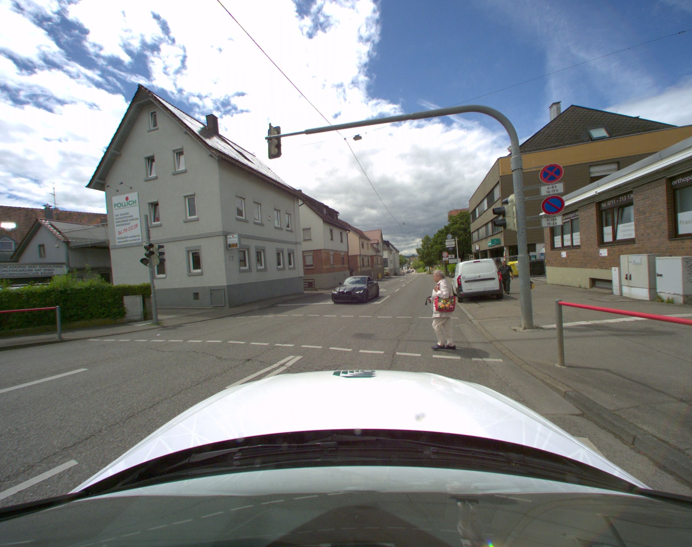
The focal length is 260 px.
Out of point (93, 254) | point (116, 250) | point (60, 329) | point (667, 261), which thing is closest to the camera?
point (667, 261)

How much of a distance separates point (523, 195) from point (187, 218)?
1634 centimetres

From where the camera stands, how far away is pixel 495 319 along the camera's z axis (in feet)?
23.5

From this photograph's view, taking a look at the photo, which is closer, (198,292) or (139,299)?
(139,299)

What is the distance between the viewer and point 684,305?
6.70 meters

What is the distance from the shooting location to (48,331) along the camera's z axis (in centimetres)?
904

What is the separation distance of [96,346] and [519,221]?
11.2 m

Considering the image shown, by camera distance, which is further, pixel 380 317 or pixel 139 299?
pixel 139 299

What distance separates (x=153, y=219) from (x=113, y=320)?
8.15 meters

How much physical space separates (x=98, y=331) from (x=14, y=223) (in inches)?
1700

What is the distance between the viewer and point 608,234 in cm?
1042

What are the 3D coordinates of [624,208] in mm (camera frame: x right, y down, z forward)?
(12069, -2764, 11430)

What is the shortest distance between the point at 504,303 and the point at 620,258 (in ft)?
13.1

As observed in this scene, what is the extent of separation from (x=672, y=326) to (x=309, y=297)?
16968 mm

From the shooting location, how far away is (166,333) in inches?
328

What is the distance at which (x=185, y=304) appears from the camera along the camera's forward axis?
1524cm

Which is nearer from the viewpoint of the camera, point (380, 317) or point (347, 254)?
point (380, 317)

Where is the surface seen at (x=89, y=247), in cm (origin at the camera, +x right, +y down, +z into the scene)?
(-1956, -180, 1935)

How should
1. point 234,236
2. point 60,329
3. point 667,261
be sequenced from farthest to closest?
point 234,236 → point 60,329 → point 667,261

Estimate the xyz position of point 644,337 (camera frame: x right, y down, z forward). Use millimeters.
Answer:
(5124, 1124, 4512)

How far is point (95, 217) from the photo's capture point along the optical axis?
40449mm

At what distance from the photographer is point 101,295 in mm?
10051

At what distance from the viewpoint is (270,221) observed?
18857 millimetres
